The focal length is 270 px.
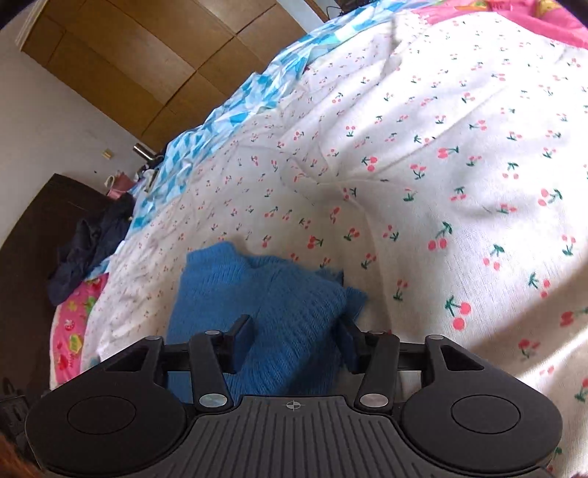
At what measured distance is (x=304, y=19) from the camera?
1.642 meters

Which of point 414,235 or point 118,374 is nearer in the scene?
point 118,374

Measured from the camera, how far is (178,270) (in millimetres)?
384

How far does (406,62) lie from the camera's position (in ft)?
0.728

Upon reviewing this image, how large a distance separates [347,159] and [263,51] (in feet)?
6.812

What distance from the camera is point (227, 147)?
50.9cm

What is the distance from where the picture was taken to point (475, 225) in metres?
0.122

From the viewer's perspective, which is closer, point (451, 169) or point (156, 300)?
point (451, 169)

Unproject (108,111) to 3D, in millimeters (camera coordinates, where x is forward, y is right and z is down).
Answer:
(1770, -1653, -1259)

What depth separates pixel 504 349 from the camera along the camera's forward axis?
9.7cm

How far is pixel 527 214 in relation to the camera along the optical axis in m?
0.109

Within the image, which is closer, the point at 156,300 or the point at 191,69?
the point at 156,300

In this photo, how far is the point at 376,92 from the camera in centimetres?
24.6

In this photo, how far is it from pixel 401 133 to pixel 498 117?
0.089 meters

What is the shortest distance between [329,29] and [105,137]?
1.964 meters

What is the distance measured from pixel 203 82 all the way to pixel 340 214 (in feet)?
7.217

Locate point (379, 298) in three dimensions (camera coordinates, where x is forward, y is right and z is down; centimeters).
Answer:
(15.4, 5.0, 2.6)
